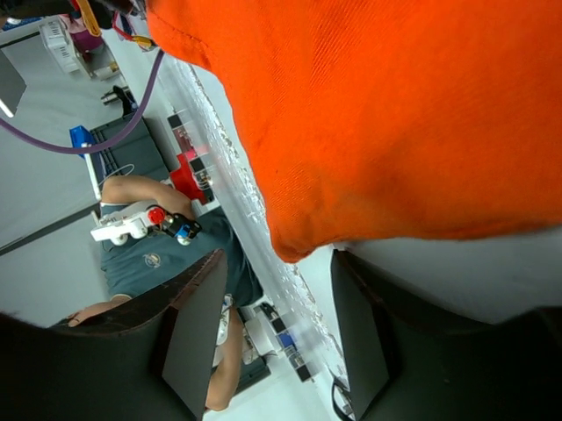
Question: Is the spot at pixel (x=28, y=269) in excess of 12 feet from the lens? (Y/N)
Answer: N.

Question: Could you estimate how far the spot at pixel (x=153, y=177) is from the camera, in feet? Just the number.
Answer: 7.4

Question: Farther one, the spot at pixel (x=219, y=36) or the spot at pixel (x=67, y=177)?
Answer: spot at pixel (x=67, y=177)

